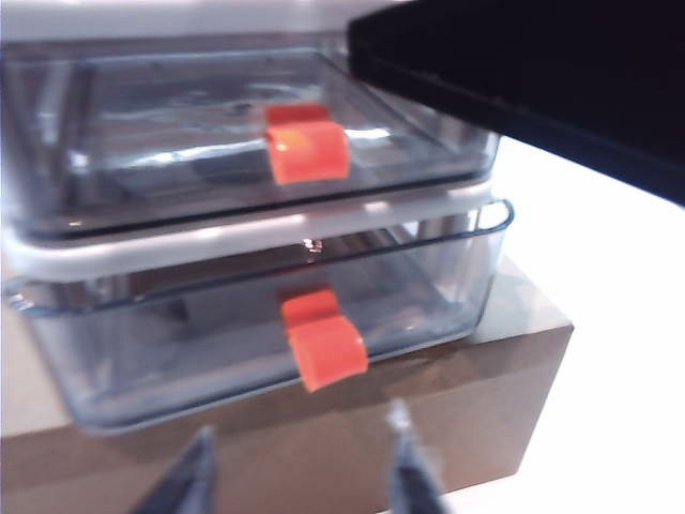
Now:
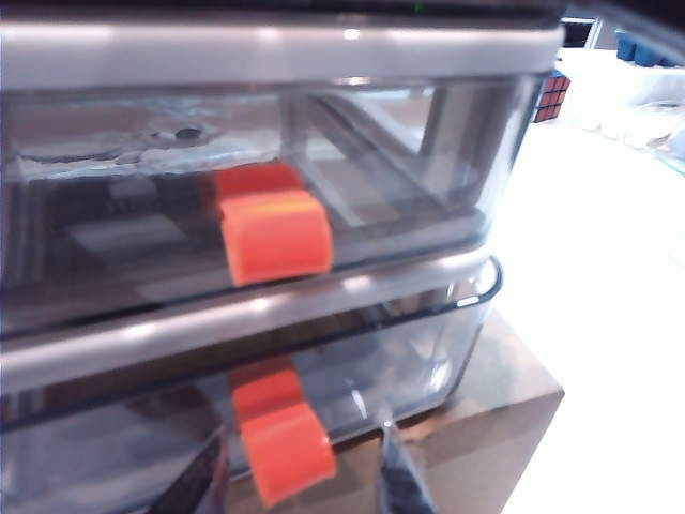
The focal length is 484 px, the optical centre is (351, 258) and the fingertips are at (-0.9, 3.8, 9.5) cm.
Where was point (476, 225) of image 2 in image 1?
[478, 162]
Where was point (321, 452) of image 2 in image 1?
[356, 349]
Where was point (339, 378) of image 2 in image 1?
[371, 301]
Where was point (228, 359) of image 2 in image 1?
[275, 267]
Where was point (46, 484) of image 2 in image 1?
[132, 370]
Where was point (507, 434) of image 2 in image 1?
[525, 362]
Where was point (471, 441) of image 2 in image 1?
[491, 367]
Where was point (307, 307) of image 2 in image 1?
[336, 220]
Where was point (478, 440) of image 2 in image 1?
[498, 367]
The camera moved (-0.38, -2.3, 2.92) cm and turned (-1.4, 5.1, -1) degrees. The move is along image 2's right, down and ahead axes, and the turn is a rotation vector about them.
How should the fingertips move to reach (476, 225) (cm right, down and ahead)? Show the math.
Match in image 1: (478, 162)
Lens distortion: small
Corrected for the turn = (478, 162) rotated by (1.4, -5.1, 1) degrees = (435, 153)
Disparity in y = 153 − 225 = -72 px
Pixels from centre = 153 − 258 = -105 px
Depth = (focal length × move down − pixels from centre × move ahead) ÷ disparity = (484 × (-2.3) − (-105) × 2.92) ÷ (-72) = (-1113.2 − (-306.6)) ÷ (-72) = -806.6 ÷ (-72) = 11.2 cm
Right of the camera = (x − centre x) × depth ÷ focal length = (476 − 351) × 11.2 ÷ 484 = 2.9 cm
Down from the camera = (y − centre y) × depth ÷ focal length = (225 − 258) × 11.2 ÷ 484 = -0.8 cm
Offset = (right, down, depth) − fingertips = (2.9, -0.8, 11.2) − (-0.9, 3.8, 9.5) = (3.8, -4.6, 1.7) cm
Would the fingertips close on that exact spot? no
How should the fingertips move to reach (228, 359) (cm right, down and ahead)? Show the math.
Match in image 1: (275, 267)
Lens distortion: small
Corrected for the turn = (275, 267) rotated by (1.4, -5.1, 1) degrees = (230, 253)
Disparity in y = 253 − 359 = -106 px
Pixels from centre = 253 − 258 = -5 px
Depth = (focal length × move down − pixels from centre × move ahead) ÷ disparity = (484 × (-2.3) − (-5) × 2.92) ÷ (-106) = (-1113.2 − (-14.6)) ÷ (-106) = -1098.6 ÷ (-106) = 10.4 cm
Right of the camera = (x − centre x) × depth ÷ focal length = (228 − 351) × 10.4 ÷ 484 = -2.6 cm
Down from the camera = (y − centre y) × depth ÷ focal length = (359 − 258) × 10.4 ÷ 484 = 2.2 cm
Offset = (right, down, depth) − fingertips = (-2.6, 2.2, 10.4) − (-0.9, 3.8, 9.5) = (-1.7, -1.6, 0.9) cm
Would the fingertips close on that exact spot? no
